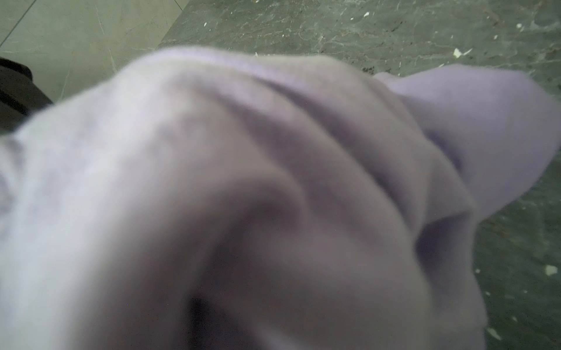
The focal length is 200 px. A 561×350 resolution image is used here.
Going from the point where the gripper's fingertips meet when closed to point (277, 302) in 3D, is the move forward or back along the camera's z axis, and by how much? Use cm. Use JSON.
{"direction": "back", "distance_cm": 4.4}

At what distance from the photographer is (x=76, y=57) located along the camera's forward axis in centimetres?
45.9

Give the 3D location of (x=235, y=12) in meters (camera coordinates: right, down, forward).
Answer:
(-0.066, -0.288, 0.374)

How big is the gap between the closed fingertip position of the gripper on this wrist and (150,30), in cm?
68.4

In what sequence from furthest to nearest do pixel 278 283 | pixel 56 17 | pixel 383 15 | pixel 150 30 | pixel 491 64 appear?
pixel 150 30 → pixel 56 17 → pixel 383 15 → pixel 491 64 → pixel 278 283

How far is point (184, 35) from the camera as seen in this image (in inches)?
17.41

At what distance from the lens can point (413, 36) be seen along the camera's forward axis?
0.199 m

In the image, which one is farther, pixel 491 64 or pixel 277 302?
pixel 491 64

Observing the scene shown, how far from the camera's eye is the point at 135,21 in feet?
1.656

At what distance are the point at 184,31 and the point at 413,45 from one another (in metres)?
0.462

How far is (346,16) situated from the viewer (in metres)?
0.248

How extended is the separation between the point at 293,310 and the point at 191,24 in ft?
1.832

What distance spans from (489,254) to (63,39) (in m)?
0.748

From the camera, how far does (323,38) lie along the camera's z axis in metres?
0.253

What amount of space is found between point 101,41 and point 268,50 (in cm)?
46.3

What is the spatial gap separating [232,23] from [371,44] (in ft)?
0.869

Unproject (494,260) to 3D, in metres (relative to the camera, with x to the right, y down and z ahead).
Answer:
(0.141, 0.051, 0.124)

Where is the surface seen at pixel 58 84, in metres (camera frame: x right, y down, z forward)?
(-0.493, -0.195, 0.459)

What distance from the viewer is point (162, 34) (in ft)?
1.818

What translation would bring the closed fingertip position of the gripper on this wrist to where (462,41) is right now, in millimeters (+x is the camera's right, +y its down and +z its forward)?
(174, -162, 83)

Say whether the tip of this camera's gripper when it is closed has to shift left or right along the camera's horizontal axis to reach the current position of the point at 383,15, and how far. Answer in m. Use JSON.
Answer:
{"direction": "right", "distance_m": 0.130}

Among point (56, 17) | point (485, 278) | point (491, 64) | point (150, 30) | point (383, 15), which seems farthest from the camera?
point (150, 30)

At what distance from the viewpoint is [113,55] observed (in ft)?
1.639

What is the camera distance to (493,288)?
119 mm

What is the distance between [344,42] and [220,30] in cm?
25.6

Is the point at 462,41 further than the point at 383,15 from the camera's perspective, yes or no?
No

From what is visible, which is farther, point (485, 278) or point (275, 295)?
point (485, 278)
